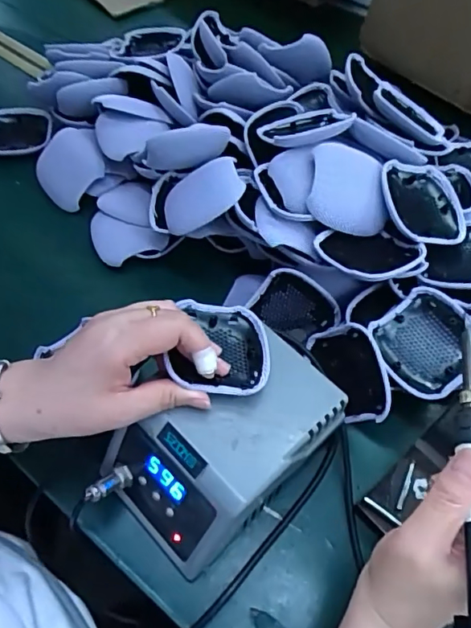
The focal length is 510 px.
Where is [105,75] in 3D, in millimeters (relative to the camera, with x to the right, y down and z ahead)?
(-143, -260, 566)

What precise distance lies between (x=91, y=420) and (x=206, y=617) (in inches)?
6.73

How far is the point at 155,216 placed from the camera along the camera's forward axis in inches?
19.61

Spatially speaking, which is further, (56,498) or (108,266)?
(108,266)

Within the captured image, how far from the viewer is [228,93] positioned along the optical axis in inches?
21.34

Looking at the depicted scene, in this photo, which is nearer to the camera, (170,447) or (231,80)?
(170,447)

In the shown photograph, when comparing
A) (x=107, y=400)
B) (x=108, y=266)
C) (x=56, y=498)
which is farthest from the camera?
(x=108, y=266)

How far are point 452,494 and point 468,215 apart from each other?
284mm

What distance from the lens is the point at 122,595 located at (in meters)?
0.50

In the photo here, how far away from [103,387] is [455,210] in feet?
1.11

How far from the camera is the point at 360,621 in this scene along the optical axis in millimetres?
303

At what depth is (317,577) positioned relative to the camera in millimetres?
381

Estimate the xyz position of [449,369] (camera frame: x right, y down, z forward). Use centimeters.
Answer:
(17.1, 4.4, 41.2)

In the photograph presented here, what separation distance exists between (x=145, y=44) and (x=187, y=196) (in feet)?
0.83

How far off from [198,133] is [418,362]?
28.1cm

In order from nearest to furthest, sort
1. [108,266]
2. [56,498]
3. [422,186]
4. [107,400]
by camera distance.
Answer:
[107,400] < [56,498] < [422,186] < [108,266]

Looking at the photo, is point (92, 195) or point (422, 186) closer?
point (422, 186)

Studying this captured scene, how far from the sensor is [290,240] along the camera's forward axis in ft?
1.44

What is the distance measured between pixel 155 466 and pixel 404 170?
33.1cm

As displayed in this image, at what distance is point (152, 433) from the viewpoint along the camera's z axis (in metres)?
0.35

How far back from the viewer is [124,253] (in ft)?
1.69

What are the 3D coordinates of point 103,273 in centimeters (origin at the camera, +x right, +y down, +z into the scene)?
(-13.4, -4.1, 51.5)

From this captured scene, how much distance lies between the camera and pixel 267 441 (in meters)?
0.35
